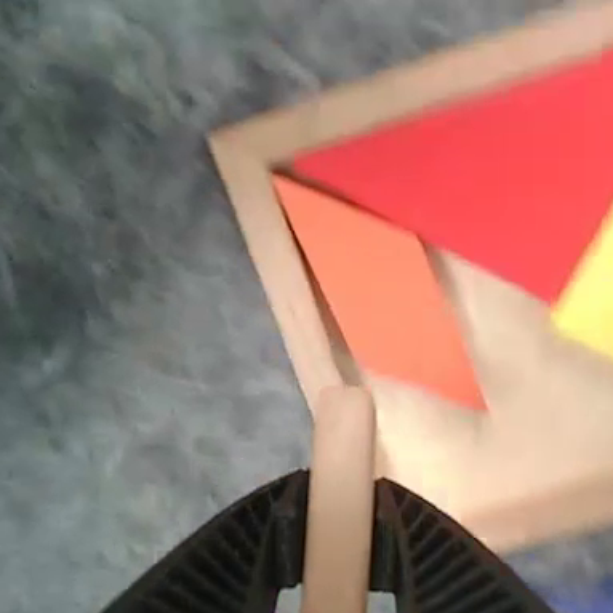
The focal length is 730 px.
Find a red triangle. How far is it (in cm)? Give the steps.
Location: (508, 176)
Opposite edges: (504, 89), (567, 278)
Apparent size = sqrt((567 - 504)^2 + (278 - 89)^2) = 199 px
Physical size: about 4.4 cm
Distance from the camera = focal length * physical size / apparent size = 730 * 4.4 / 199 = 16.1 cm
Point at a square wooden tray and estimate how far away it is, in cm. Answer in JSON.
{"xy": [580, 447], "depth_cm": 19.5}
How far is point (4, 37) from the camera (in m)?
0.160
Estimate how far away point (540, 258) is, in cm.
16.9
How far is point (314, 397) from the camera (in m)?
0.182
